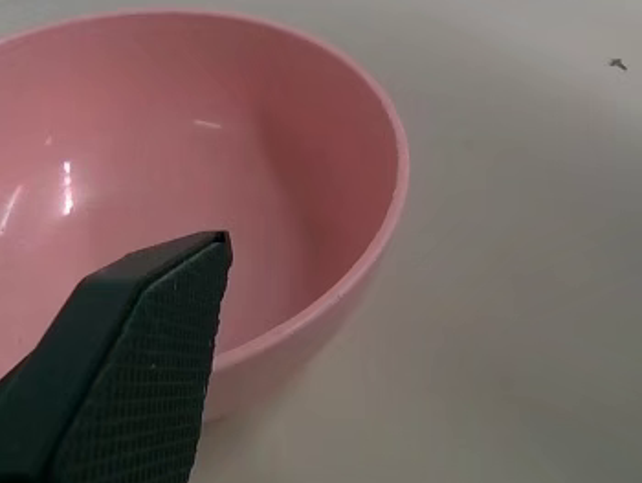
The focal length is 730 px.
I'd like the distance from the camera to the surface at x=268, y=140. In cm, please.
22.7
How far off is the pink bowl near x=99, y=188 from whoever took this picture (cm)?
22.7
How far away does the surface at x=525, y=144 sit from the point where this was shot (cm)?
25.6
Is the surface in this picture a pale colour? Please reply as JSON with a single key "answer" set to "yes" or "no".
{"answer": "yes"}
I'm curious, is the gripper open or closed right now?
It's not clear, because only one dark finger of the gripper can be seen.
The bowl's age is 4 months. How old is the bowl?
4 months
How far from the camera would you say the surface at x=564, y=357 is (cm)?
19.6
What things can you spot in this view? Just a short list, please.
pink bowl, dark gripper finger, pale surface, small dark speck
